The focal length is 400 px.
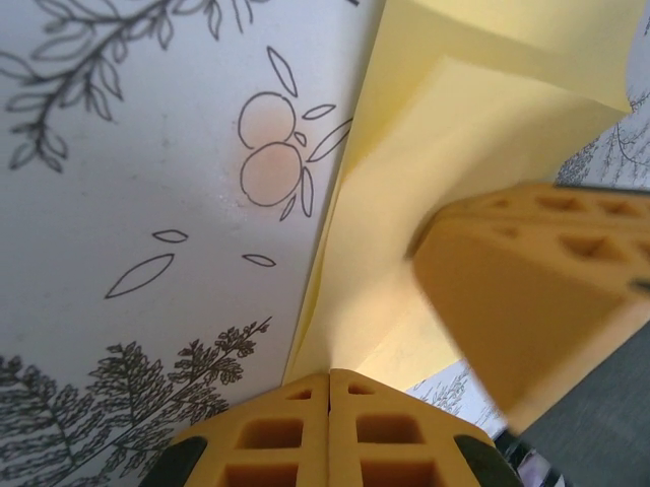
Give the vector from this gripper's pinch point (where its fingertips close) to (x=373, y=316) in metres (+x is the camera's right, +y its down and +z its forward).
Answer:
(0.010, -0.018, 0.001)

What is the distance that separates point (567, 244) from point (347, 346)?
1.98 inches

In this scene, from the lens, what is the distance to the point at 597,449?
7.2cm

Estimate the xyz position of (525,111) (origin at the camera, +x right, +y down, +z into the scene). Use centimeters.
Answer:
(4.9, -3.2, 9.5)

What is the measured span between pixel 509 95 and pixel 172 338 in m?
0.08

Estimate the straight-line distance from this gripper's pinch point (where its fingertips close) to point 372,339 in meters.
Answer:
0.02

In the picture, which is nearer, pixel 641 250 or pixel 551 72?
pixel 641 250

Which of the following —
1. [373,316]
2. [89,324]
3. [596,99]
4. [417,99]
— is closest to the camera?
[89,324]

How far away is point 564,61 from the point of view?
0.10 metres

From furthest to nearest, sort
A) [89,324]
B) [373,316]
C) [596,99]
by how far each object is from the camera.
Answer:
[596,99] → [373,316] → [89,324]

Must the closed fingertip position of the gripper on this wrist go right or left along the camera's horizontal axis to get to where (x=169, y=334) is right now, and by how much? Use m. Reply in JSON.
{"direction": "left", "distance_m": 0.024}

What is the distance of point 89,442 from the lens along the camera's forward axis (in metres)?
0.06

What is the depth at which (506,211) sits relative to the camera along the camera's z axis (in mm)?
85

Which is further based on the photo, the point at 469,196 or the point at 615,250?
the point at 469,196

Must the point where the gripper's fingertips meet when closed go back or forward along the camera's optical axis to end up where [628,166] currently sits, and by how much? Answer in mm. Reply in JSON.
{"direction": "forward", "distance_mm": 86}

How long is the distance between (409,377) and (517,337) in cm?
6.2

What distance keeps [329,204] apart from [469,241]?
30 millimetres

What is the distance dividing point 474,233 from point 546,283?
0.051 feet

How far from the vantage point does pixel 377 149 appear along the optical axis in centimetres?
6.8

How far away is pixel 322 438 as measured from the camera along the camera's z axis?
0.06 m

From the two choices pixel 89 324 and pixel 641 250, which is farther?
pixel 641 250

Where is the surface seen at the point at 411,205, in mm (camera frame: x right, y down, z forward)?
(19, -8, 83)

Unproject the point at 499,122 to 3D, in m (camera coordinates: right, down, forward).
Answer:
(0.040, -0.027, 0.089)

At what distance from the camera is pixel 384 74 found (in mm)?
62

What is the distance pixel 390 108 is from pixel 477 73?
25 mm

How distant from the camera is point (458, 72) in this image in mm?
73

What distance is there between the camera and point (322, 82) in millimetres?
55
